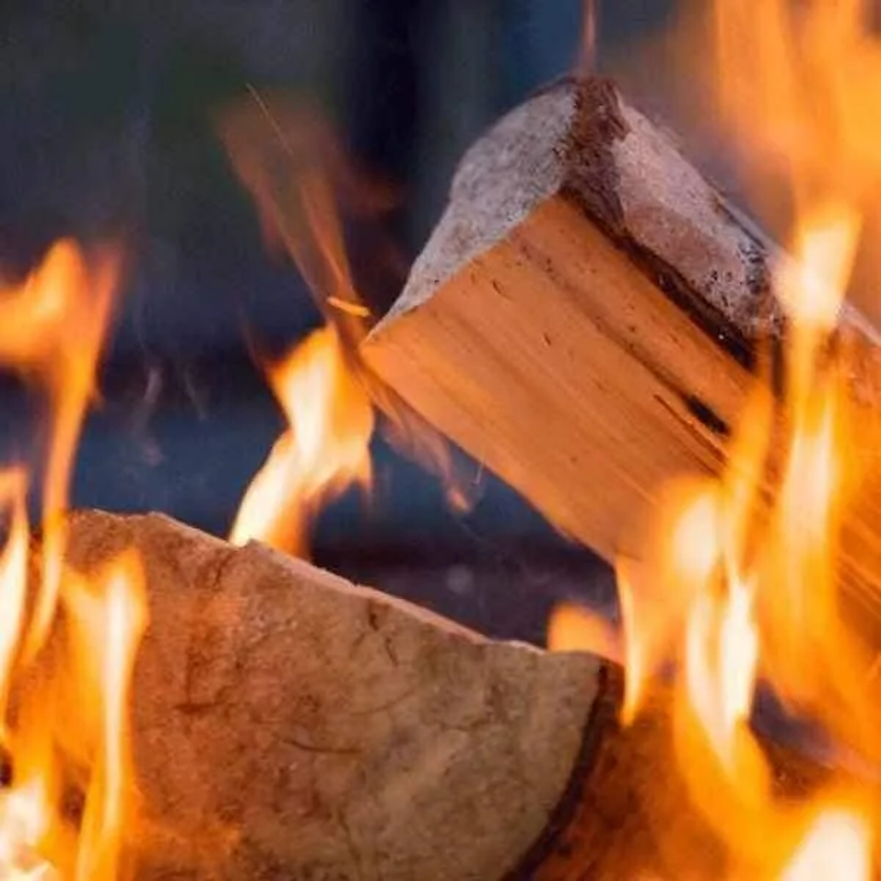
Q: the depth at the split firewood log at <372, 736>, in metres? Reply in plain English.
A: From where the picture was taken, the split firewood log at <372, 736> is about 0.570 metres away.
